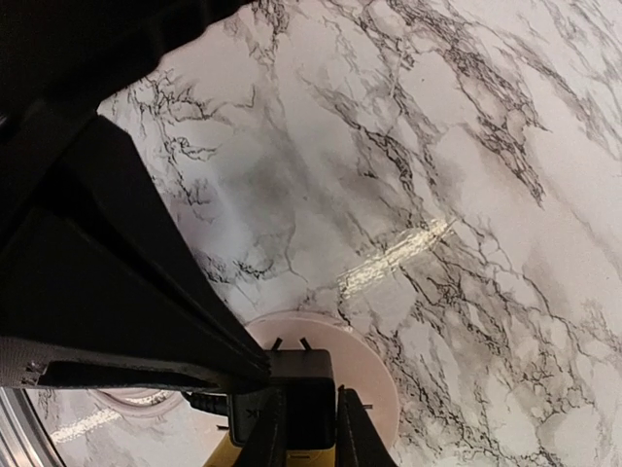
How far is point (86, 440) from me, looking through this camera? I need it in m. 0.168 metres
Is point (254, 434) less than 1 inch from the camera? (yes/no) no
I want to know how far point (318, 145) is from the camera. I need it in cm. 18.7 centimetres
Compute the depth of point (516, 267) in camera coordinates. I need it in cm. 17.0 centimetres
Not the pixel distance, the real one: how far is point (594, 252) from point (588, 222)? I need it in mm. 21 millimetres
